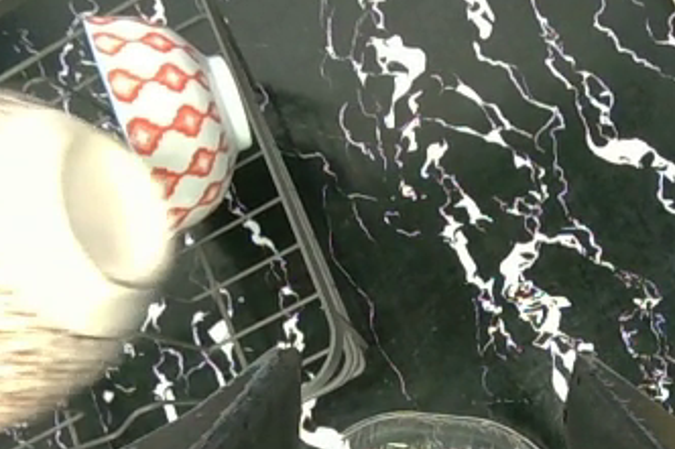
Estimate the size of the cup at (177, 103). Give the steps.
Real size ~ 9.0 cm
Edge pixels: (134, 16), (223, 193)
Size in pixels = sqrt((223 - 134)**2 + (193 - 16)**2) = 198 px
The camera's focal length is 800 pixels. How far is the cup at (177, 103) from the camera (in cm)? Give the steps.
Depth = focal length * real size / size in pixels = 800 * 9.0 / 198 = 36.4 cm
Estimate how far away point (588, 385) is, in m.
0.131
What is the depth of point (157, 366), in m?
0.460
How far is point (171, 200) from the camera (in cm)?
37.2
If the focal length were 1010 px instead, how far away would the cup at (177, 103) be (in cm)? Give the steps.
Depth = focal length * real size / size in pixels = 1010 * 9.0 / 198 = 45.9 cm
